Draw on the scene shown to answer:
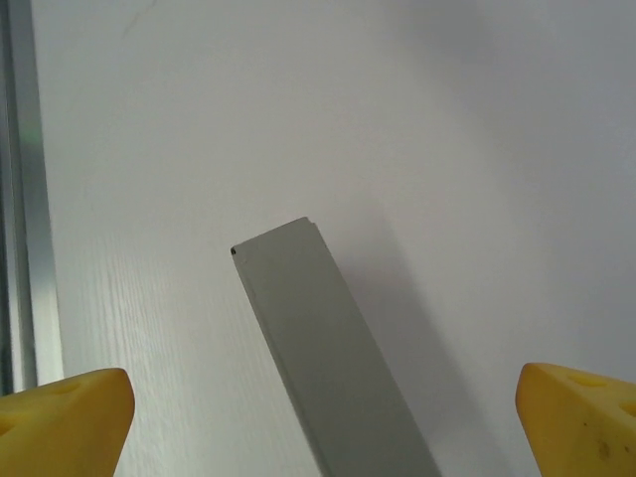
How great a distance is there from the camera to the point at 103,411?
0.272 ft

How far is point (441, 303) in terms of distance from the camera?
282 millimetres

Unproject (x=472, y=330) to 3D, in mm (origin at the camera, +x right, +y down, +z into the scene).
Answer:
(109, 66, 276)

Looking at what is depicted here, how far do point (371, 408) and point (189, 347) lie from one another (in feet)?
0.53

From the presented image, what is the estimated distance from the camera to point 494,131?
33.1 cm

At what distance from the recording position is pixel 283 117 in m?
0.33

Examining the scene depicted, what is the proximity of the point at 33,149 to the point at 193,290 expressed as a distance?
188 millimetres

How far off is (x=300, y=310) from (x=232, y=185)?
172mm

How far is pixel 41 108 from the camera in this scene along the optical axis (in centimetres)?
33.1

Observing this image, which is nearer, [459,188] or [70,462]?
[70,462]

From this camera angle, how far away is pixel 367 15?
0.37 meters

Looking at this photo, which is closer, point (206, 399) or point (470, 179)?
point (206, 399)

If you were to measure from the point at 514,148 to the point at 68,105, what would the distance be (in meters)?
0.38

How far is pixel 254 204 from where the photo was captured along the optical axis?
30.5 centimetres

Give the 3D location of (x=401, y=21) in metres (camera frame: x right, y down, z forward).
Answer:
(0.079, -0.208, 0.371)

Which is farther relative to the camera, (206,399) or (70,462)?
(206,399)

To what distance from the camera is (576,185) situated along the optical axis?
31.5 cm

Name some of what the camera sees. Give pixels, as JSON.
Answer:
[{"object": "paper box", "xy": [318, 348]}]
